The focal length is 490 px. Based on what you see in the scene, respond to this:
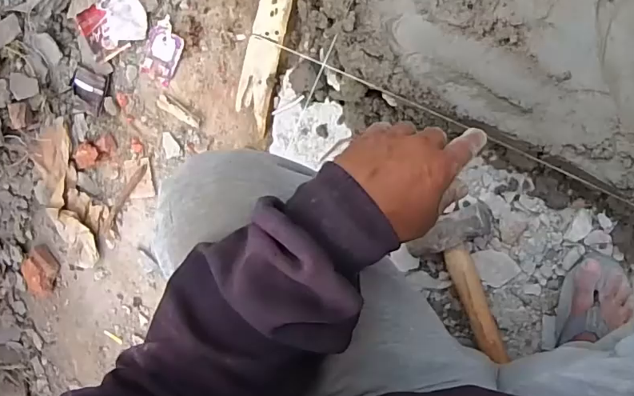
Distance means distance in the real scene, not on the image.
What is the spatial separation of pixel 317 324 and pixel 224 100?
20.52 inches

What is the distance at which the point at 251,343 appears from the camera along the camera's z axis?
0.912 ft

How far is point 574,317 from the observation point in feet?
1.698

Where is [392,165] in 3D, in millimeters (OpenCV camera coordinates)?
(45, -19, 292)

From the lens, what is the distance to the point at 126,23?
0.720 meters

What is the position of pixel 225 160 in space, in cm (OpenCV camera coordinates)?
(-6.3, -2.5, 33.7)

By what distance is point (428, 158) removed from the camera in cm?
30.1

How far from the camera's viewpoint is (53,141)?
815 mm

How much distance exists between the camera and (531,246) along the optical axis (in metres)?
0.563

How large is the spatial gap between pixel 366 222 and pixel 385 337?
0.143m

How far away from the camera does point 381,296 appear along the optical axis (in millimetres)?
382

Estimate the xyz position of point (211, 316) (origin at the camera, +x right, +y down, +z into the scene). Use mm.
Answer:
(-66, 75, 296)

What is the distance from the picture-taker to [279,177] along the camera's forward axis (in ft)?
1.117

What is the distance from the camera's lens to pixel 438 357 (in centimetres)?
40.9

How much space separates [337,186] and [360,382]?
171mm
